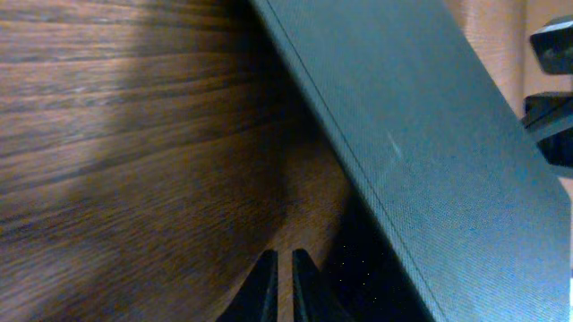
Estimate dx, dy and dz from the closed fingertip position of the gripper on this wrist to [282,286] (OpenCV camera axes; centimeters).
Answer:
(-0.1, 1.6, 2.1)

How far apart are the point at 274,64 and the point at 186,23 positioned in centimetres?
3.5

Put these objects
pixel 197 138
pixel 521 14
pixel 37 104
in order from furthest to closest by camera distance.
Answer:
pixel 521 14, pixel 197 138, pixel 37 104

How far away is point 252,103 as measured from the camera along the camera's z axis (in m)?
0.102

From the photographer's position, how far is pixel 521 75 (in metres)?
0.664

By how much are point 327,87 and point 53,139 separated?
0.215 ft

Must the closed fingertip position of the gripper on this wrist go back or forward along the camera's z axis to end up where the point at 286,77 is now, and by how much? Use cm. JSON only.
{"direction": "forward", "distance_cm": 1.9}

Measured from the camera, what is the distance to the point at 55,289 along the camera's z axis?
64 mm

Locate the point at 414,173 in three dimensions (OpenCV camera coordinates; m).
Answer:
(0.038, 0.004, 0.088)

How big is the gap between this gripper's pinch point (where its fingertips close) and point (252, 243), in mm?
16

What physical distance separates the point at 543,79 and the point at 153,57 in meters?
0.910

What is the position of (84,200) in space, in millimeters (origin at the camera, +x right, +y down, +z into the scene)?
(-48, 9, 68)

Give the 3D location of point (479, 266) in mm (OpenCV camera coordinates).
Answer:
(58, 32, 87)

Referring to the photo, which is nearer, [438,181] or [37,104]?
[37,104]

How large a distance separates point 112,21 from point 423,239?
97mm

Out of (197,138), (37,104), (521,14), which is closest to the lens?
(37,104)

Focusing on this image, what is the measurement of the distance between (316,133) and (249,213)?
0.047 meters

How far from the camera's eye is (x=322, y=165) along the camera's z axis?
0.132 metres

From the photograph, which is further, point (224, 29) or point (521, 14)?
point (521, 14)

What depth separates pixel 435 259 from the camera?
0.251ft

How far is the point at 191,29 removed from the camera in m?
0.085

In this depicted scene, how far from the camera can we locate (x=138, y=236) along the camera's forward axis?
0.077m

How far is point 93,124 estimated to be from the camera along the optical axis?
68mm

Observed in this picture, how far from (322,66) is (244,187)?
0.157 feet

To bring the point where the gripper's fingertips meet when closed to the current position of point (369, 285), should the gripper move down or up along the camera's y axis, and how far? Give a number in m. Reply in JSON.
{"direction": "down", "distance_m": 0.038}

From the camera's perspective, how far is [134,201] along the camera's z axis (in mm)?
76
